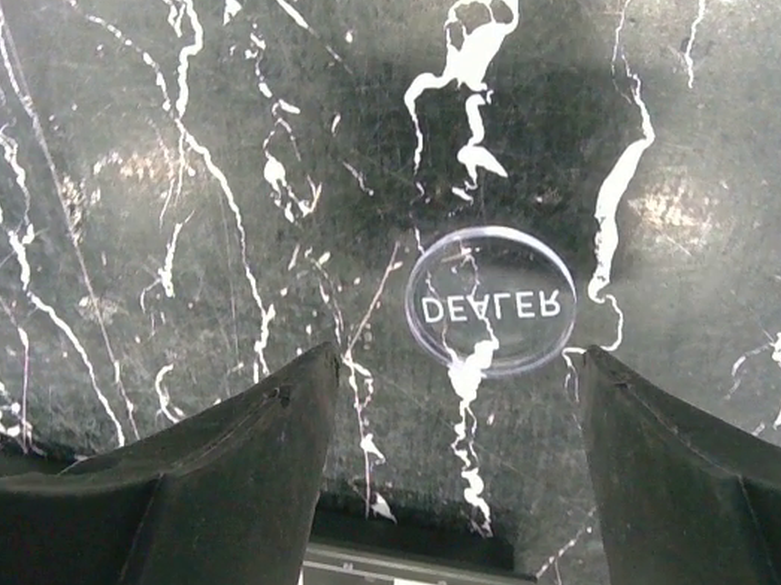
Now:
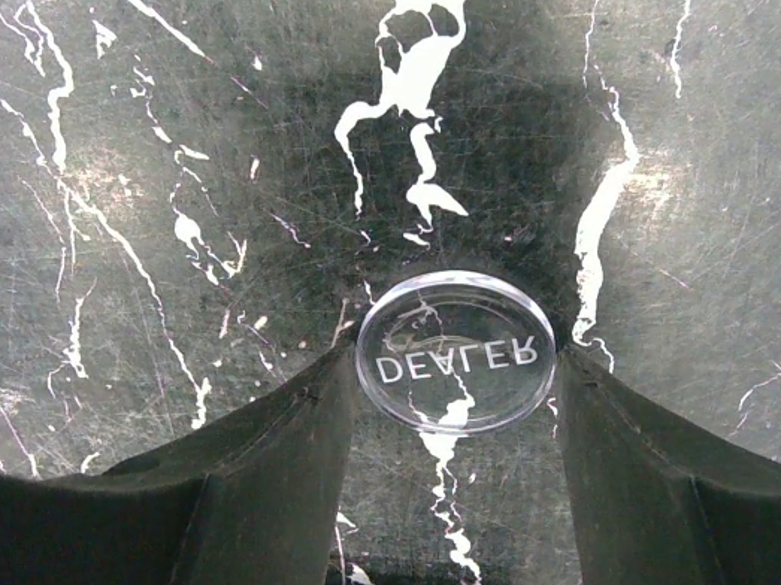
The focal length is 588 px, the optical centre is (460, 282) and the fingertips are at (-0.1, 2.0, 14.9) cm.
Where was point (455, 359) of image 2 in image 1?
[489, 305]
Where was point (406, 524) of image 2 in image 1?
[428, 459]
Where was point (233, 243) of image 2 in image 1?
[310, 186]
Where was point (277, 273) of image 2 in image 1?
[343, 215]
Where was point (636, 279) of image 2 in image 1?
[646, 244]
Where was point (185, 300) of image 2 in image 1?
[264, 233]
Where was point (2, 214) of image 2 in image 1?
[128, 147]
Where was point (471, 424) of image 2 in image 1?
[494, 367]
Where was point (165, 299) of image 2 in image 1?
[247, 230]
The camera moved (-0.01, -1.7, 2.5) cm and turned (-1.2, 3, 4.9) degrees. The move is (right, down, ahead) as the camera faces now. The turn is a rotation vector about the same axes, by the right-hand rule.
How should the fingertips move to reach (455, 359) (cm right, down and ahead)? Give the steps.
Same point in image 1: (489, 305)
Lens distortion: small
With the camera's turn undone = (489, 305) rotated by (1.2, -3, -4.9) degrees = (460, 291)
Shift in y = 291 - 359 = -68 px
Pixels from centre = 291 - 282 = 9 px
Depth = (focal length · move down - pixels from centre · move ahead) / shift = (588 · (-1.7) - 9 · 2.5) / (-68) = (-999.6 - 22.5) / (-68) = -1022.1 / (-68) = 15.0 cm
Right of the camera = (x - centre x) · depth / focal length = (455 - 460) · 15.0 / 588 = -0.1 cm
Down from the camera = (y - centre y) · depth / focal length = (359 - 282) · 15.0 / 588 = 2.0 cm
From the fingertips = (right, down, depth) - fingertips = (-0.1, 2.0, 15.0) - (-0.1, 2.0, 14.9) = (0.0, 0.0, 0.1) cm
Between the fingers? yes
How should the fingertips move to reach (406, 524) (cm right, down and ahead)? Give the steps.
Same point in image 1: (428, 459)
Lens distortion: small
With the camera's turn undone = (428, 459) rotated by (1.2, -3, -4.9) degrees = (412, 450)
Shift in y = 450 - 524 = -74 px
Pixels from centre = 450 - 282 = 168 px
Depth = (focal length · move down - pixels from centre · move ahead) / shift = (588 · (-1.7) - 168 · 2.5) / (-74) = (-999.6 - 420) / (-74) = -1419.6 / (-74) = 19.2 cm
Right of the camera = (x - centre x) · depth / focal length = (406 - 460) · 19.2 / 588 = -1.8 cm
Down from the camera = (y - centre y) · depth / focal length = (524 - 282) · 19.2 / 588 = 7.9 cm
From the fingertips = (right, down, depth) - fingertips = (-1.8, 7.9, 19.2) - (-0.1, 2.0, 14.9) = (-1.7, 5.9, 4.3) cm
Between the fingers? no
